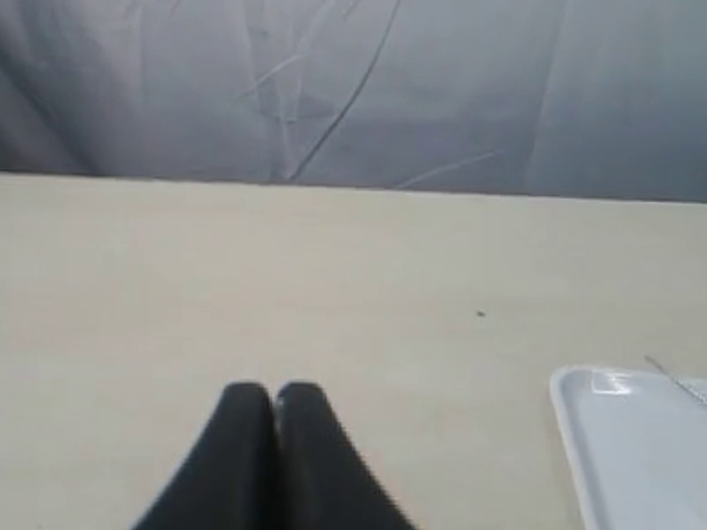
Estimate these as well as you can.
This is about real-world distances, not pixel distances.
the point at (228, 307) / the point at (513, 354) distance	0.189 m
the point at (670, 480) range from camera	0.513 m
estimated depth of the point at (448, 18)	0.836 m
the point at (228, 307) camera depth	0.596 m
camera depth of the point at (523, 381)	0.571 m
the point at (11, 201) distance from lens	0.678 m
